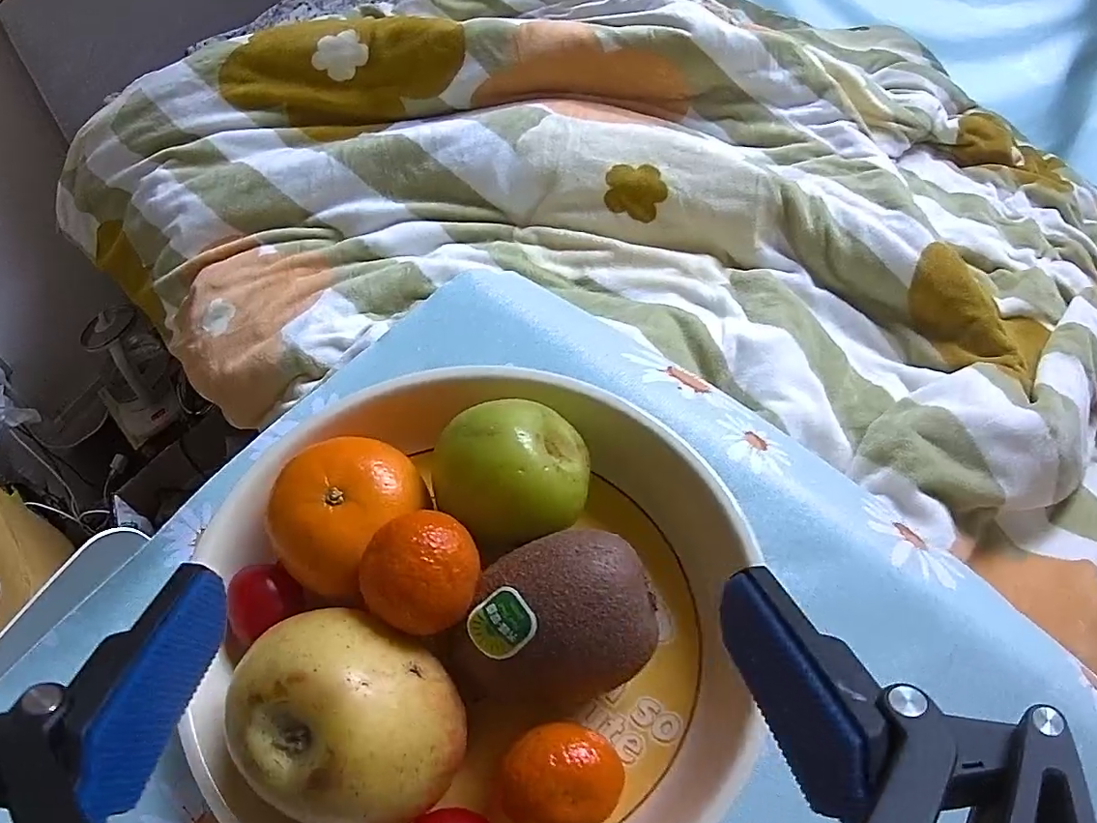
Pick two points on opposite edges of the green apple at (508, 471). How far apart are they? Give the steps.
True size ≈ 5.3 cm
Opposite edges: (436, 503), (583, 439)
Size in pixels = √((583 − 436)² + (503 − 439)²) = 160 px
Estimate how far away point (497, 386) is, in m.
0.220
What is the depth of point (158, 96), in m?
0.680
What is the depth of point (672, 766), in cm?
15.6
